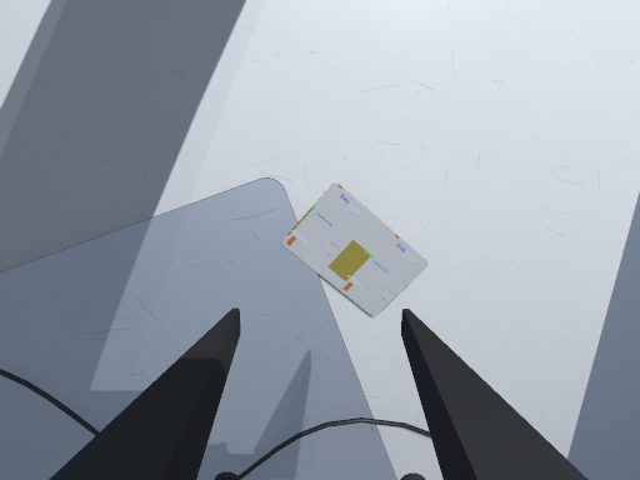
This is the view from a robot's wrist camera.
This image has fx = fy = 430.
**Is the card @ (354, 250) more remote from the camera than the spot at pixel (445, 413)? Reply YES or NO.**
YES

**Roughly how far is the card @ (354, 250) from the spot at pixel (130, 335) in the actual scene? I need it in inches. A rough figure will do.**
approx 7 inches

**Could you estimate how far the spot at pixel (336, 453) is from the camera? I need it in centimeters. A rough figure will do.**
Looks like 34 centimeters.

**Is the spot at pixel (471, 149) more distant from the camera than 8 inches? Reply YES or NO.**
YES

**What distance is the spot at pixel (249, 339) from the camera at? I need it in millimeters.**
Depth: 308 millimeters.

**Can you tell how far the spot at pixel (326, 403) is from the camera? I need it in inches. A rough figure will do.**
It's about 13 inches away.

